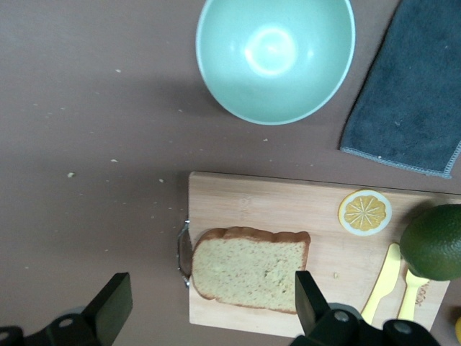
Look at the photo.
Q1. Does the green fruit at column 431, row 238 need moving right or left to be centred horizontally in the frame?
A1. left

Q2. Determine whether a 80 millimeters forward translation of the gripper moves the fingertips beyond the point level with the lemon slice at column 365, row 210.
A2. No.

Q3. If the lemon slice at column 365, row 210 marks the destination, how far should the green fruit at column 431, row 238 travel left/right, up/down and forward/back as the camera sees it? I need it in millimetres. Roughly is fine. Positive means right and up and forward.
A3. (-42, +21, +48)

